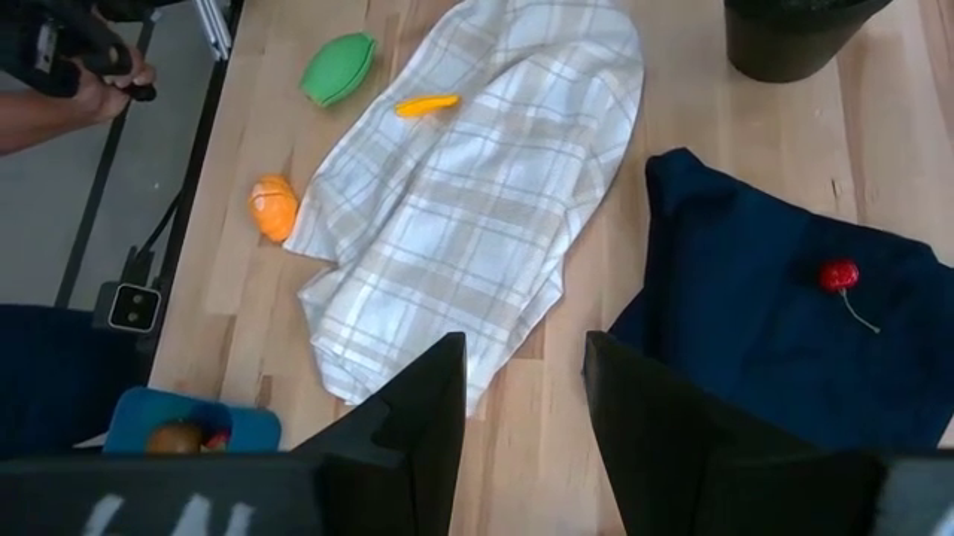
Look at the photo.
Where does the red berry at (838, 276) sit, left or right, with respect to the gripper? Right
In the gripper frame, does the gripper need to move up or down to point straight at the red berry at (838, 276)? Down
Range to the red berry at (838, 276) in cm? 32.0 cm
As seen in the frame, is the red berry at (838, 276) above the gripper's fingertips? Yes
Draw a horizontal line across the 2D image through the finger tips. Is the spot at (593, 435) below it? Yes
